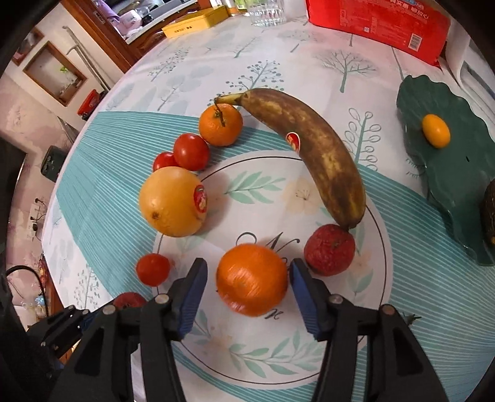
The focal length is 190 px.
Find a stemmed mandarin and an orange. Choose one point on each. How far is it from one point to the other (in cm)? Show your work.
Stemmed mandarin: at (220, 124), depth ≈ 14.3 cm
Orange: at (252, 278), depth ≈ 9.8 cm
Gap across the image ≈ 11.1 cm
Depth gap = 14.3 - 9.8 = 4.5 cm
Distance = sqrt(gap across the image^2 + depth gap^2) = sqrt(11.1^2 + 4.5^2) = 12.0 cm
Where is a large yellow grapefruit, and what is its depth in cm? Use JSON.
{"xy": [172, 201], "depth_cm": 11.6}
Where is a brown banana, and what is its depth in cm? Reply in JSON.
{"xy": [312, 148], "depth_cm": 11.3}
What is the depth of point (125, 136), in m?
0.225
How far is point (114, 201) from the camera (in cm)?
19.3
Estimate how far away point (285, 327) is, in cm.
11.9
